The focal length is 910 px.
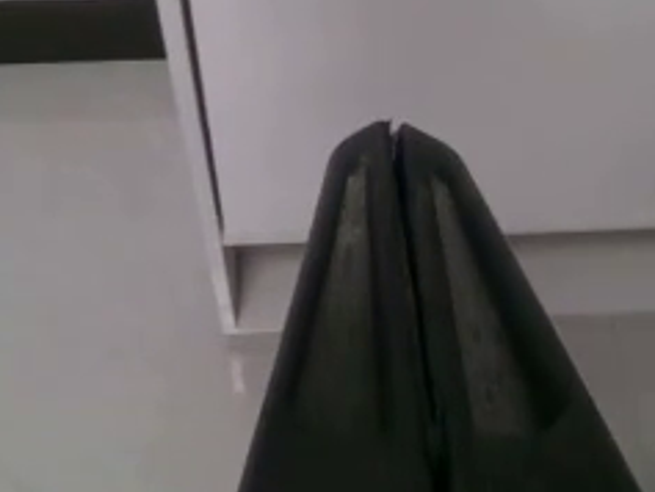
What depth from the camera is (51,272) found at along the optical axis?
63.7 centimetres

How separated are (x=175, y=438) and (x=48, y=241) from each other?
0.175 meters

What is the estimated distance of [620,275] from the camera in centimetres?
63.3

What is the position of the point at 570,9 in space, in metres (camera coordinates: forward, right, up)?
(0.368, 0.100, 0.098)

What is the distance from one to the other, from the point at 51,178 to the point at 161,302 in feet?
0.444

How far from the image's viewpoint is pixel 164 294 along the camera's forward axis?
634mm

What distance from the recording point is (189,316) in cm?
62.7

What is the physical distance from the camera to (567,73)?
402mm

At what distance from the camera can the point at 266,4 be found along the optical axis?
1.149 ft

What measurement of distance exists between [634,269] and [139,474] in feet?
1.186

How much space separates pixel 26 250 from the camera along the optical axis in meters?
0.644

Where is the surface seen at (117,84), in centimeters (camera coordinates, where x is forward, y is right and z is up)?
(71.2, -16.9, 13.0)

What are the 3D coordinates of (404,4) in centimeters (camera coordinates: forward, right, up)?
(35.7, 3.0, 9.7)

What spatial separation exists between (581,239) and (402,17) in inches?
12.79

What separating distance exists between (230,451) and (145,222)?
18.1cm

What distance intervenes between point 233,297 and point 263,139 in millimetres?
183

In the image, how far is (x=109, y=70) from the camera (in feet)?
2.355

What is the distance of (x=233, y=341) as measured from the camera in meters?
0.621
